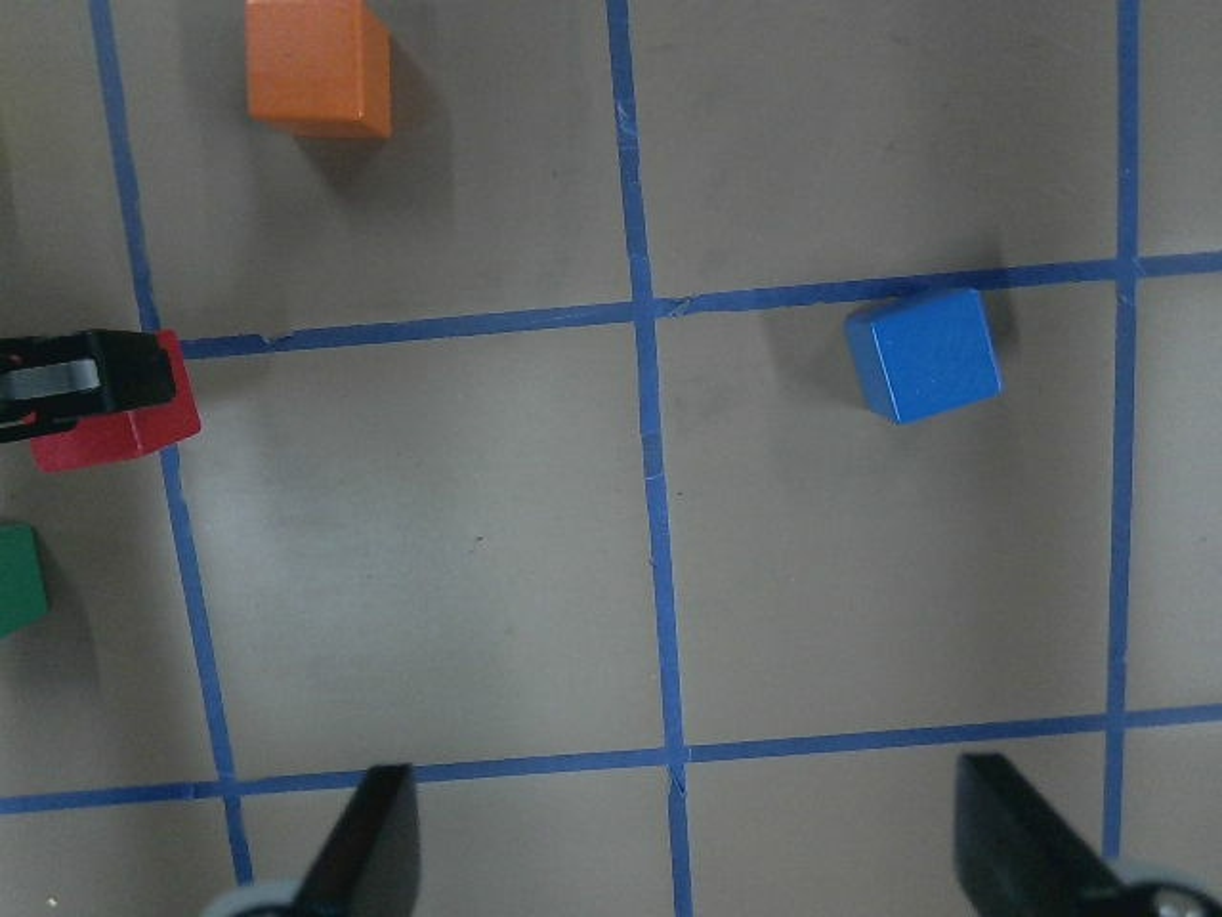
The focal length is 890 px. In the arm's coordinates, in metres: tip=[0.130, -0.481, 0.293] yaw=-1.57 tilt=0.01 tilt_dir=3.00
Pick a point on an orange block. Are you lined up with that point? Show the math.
Orange block: at (316, 52)
Going straight down, the gripper lands at: (644, 507)
Error right in the picture ≈ -0.135 m
Error up in the picture ≈ 0.205 m
Picture right, in the arm's axes = (cos(yaw), sin(yaw)) = (cos(-1.57), sin(-1.57)) = (0.001, -1.000)
Picture up, in the arm's axes = (-sin(yaw), cos(yaw)) = (1.000, 0.001)
Move = error right × picture right + error up × picture up = -0.135 × (0.001, -1.000) + 0.205 × (1.000, 0.001) = (0.205, 0.135) m
Target = tip + move = (0.130, -0.481) + (0.205, 0.135) = (0.335, -0.346) m
Length of the move = √(0.205² + 0.135²) = 0.245 m
Lined up (within 0.02 m)? 0.245 ≥ 0.02, so no
